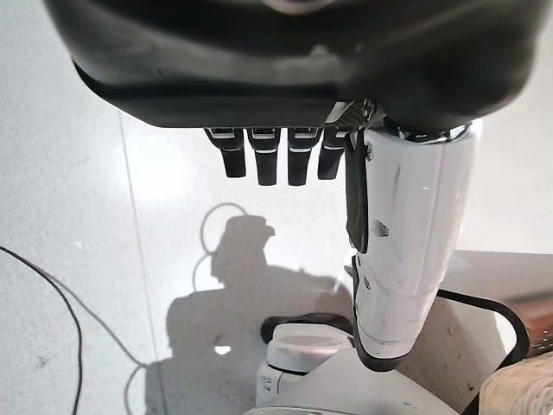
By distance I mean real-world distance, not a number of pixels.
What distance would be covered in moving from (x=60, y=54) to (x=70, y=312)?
0.51 meters

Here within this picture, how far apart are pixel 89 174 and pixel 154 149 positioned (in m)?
0.13

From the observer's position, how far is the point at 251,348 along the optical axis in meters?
0.52

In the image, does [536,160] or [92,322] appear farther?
[536,160]

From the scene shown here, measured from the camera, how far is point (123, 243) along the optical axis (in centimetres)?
52.2

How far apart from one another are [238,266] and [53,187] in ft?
1.23

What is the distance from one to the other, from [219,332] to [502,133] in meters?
0.80

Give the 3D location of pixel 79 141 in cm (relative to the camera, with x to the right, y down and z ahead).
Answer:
(-39.8, -12.0, 55.0)

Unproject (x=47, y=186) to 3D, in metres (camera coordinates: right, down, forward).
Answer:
(-0.438, -0.031, 0.525)

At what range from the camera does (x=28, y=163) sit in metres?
0.53

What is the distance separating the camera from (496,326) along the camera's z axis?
59.9 centimetres

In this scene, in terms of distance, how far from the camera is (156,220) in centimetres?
54.1

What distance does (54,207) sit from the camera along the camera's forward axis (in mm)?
519

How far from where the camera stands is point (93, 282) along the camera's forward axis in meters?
0.50

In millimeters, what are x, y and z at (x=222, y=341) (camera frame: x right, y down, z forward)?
(-111, 252, 512)

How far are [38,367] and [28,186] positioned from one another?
1.031ft

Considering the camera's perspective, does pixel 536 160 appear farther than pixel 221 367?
Yes

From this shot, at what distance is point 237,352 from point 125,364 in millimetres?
188

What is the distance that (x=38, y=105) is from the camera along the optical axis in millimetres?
552

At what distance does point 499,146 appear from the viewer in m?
0.69

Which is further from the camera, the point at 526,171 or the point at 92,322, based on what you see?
the point at 526,171
